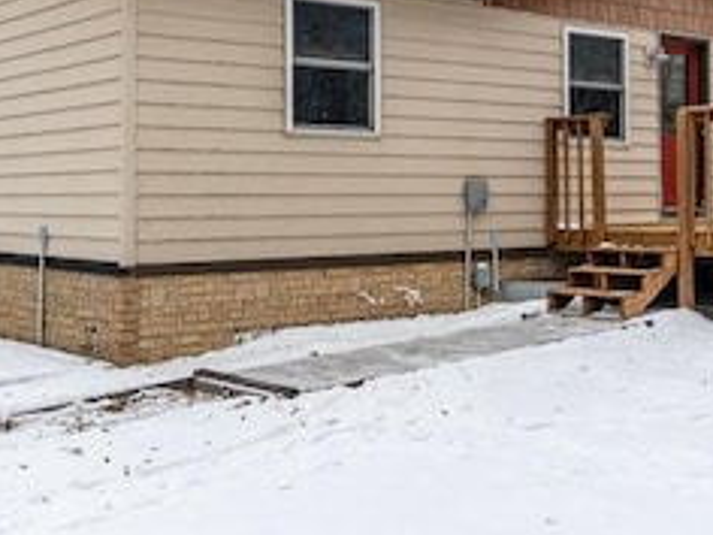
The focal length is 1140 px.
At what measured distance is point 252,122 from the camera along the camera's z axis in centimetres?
832

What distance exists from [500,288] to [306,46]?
8.84 ft

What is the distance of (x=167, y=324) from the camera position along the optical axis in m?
8.12

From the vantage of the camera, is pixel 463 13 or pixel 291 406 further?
pixel 463 13

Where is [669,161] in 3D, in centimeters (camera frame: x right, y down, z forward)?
(305, -103, 1095)

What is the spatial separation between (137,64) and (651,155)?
5204mm

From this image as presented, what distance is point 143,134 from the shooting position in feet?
25.8

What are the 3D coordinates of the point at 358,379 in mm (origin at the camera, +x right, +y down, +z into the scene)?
(17, 664, 6977)

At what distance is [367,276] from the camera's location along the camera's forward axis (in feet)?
29.5

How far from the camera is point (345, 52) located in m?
8.73

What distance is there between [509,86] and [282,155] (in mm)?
2340

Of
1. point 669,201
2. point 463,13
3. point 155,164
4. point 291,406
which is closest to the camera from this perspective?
point 291,406

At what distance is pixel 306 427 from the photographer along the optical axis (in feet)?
19.8

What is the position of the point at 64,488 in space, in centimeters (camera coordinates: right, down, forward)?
(-131, 98, 536)

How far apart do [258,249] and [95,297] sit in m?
1.20

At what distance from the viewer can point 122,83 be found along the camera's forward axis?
779cm

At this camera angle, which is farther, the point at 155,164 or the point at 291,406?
the point at 155,164

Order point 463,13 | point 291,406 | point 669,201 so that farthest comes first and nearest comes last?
1. point 669,201
2. point 463,13
3. point 291,406

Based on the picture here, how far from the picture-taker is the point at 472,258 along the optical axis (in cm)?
960

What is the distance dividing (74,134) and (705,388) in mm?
4834

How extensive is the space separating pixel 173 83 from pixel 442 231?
2.64 metres

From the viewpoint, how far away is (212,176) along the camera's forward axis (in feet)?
26.8
